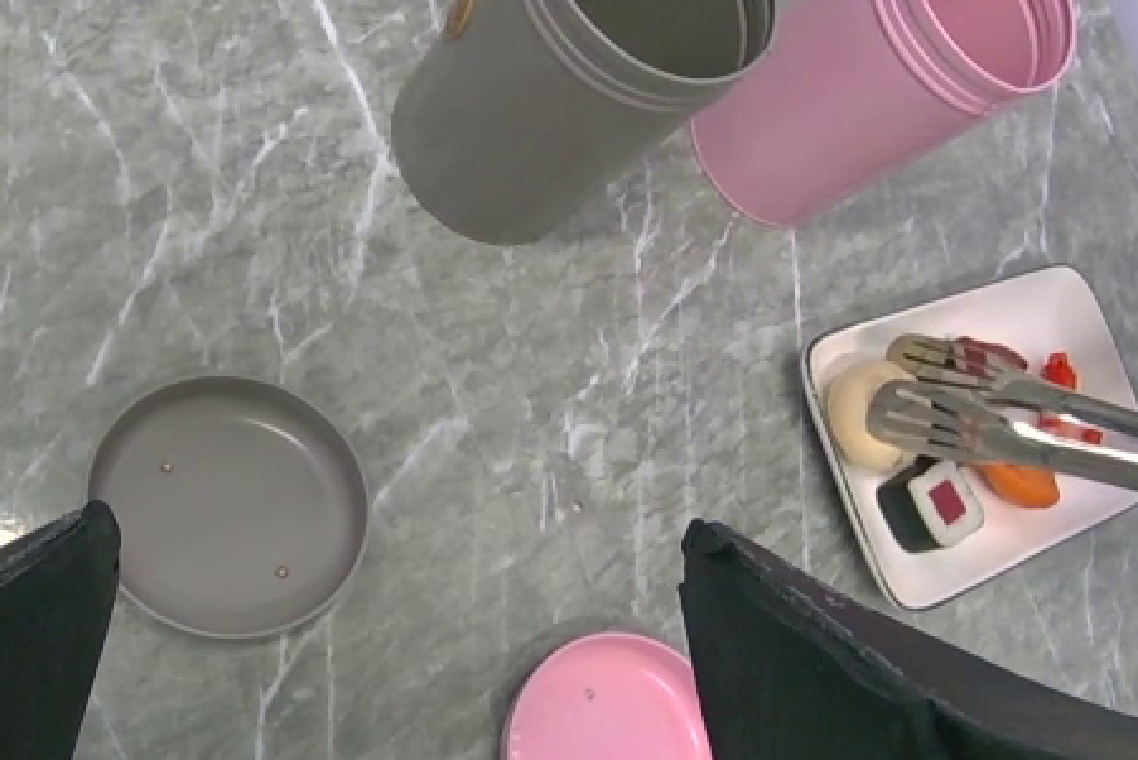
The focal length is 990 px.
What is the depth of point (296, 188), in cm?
46.0
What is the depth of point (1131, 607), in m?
0.61
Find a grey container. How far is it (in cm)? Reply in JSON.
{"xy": [621, 3], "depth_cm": 44.0}
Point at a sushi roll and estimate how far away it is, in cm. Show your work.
Pixel: (929, 503)
Endpoints: (891, 532), (967, 482)
Size in the image = √((967 - 891)² + (532 - 482)²) = 91 px
True size ≈ 4.9 cm
Distance from the camera = focal length × true size / size in the image = 990 × 4.9 / 91 = 53.3 cm
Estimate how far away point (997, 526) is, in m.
0.56
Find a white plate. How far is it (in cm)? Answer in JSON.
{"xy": [1040, 311], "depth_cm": 60.9}
